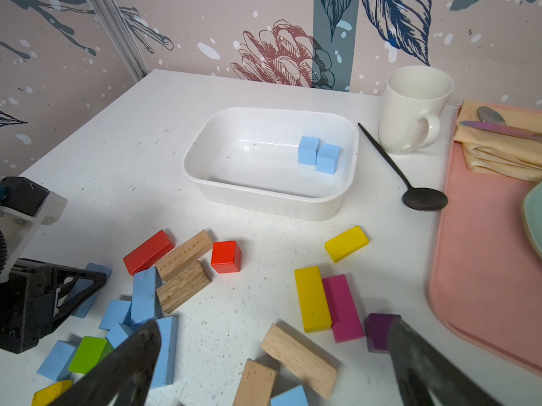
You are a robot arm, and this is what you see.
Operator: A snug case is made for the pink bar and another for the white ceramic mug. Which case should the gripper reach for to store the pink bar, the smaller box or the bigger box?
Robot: the smaller box
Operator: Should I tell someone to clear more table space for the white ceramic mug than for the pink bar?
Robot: yes
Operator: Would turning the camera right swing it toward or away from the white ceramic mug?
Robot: toward
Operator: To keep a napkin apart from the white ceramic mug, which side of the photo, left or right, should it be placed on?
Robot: left
